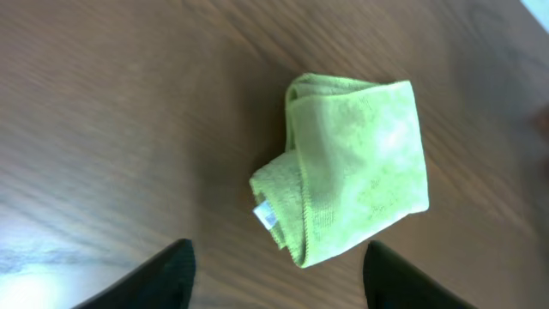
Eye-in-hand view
The distance between the lens and the spot at pixel (25, 134) is seventeen centimetres.
The distance between the lens and the spot at pixel (461, 61) is thirty-five centimetres.
In this image, the depth of the spot at pixel (251, 133) is roughly twenty-three centimetres.
Between the spot at pixel (467, 264) and the spot at pixel (264, 207), the greater distance from the camera belongs to the spot at pixel (467, 264).
The camera's distance to the spot at pixel (302, 14) comes out to twenty-six centimetres.
Looking through the camera, the spot at pixel (305, 81) is about twenty-five centimetres away.
